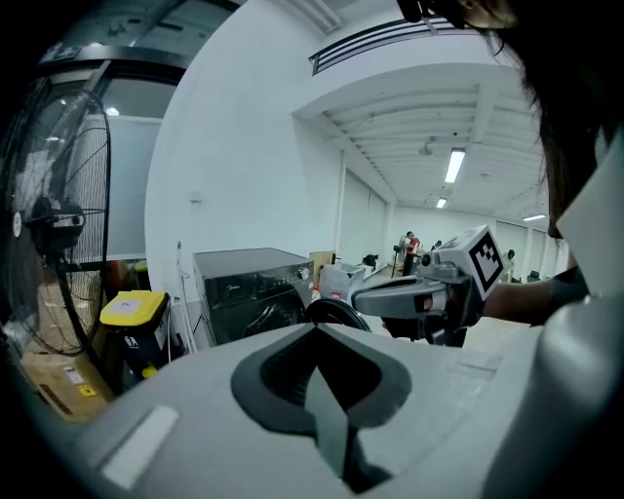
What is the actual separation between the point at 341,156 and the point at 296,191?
1.20 metres

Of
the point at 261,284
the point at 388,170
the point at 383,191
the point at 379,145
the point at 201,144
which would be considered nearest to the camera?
the point at 261,284

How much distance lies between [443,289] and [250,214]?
1.40 m

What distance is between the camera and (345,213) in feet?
8.95

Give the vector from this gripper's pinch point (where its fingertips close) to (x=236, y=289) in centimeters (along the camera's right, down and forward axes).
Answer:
(-31.2, 9.7, 42.7)

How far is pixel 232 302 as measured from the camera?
0.53 meters

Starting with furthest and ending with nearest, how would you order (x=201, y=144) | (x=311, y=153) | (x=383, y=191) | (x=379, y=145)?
(x=383, y=191) → (x=379, y=145) → (x=311, y=153) → (x=201, y=144)

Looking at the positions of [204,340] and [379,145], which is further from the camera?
[379,145]

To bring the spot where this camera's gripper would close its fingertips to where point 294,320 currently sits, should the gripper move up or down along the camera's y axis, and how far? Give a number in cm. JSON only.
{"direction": "down", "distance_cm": 37.4}

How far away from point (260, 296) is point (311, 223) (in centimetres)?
141.3

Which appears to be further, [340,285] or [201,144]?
[340,285]

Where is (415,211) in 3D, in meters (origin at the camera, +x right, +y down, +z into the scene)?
(3.607, -1.414, 4.453)

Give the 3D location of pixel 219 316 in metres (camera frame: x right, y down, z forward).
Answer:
(-0.368, 0.255, 0.499)

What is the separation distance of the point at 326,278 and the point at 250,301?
1537mm

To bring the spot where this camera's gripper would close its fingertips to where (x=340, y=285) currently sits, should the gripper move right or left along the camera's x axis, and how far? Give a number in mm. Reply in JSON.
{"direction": "right", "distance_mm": 359}

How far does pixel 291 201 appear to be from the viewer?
62.14 inches

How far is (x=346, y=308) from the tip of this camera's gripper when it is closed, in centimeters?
58.1

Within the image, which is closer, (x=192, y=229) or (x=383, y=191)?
(x=192, y=229)

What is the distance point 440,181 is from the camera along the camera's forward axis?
260.1 centimetres

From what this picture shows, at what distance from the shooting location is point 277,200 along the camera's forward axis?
144.6 centimetres

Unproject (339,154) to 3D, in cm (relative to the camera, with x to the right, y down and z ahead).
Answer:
(43.4, -158.6, 210.6)

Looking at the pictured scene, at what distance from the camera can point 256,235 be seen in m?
1.35

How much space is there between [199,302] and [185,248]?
419 mm

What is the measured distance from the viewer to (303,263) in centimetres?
80.2

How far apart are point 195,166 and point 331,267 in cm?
189.3

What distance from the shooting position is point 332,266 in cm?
212.4

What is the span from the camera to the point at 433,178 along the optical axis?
2.58m
